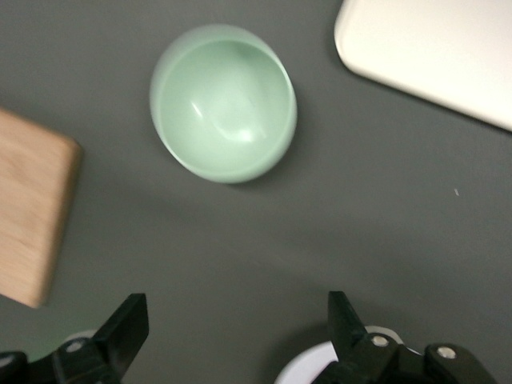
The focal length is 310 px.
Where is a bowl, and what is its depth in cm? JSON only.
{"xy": [222, 101], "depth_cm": 33.7}
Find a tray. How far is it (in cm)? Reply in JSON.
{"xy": [432, 44], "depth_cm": 30.0}
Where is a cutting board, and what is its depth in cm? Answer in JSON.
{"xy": [32, 217], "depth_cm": 38.7}
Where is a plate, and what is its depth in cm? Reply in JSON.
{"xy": [308, 370], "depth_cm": 37.2}
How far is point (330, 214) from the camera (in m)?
0.36
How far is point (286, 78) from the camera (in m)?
0.28
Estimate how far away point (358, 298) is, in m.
0.37
